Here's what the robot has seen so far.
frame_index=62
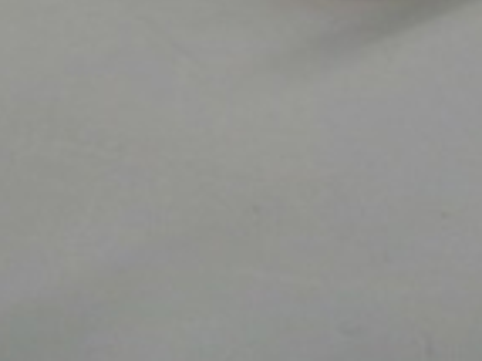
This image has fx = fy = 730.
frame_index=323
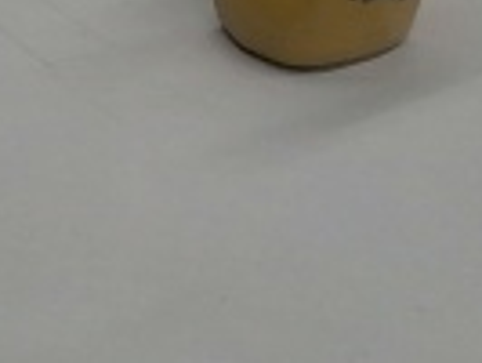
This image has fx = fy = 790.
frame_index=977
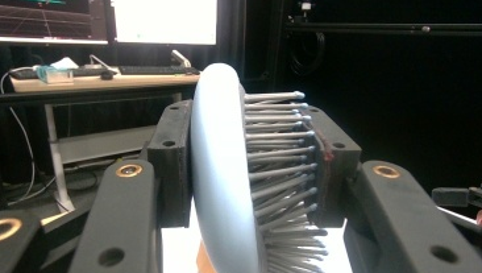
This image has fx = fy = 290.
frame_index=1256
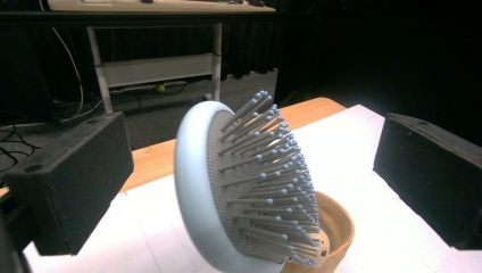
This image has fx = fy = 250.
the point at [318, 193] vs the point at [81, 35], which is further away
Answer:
the point at [81, 35]
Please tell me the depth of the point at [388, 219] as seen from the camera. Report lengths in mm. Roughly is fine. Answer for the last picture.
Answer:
319 mm
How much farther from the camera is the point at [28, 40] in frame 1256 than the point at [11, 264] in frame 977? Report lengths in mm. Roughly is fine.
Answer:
1043 mm
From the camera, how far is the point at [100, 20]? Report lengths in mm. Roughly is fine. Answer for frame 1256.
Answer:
812 mm
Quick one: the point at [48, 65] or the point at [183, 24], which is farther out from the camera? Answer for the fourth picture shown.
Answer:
the point at [48, 65]
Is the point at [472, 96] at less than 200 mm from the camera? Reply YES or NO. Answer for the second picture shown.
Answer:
NO
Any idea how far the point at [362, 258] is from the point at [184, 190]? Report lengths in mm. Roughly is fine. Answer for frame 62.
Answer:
52 mm
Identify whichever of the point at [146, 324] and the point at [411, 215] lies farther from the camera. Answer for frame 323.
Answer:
the point at [411, 215]
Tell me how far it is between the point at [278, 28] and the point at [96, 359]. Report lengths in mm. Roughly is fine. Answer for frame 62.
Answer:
146 mm
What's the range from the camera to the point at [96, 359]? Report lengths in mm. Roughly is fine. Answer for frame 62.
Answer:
165 mm
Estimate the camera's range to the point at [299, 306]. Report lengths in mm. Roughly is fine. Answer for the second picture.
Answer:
202 mm
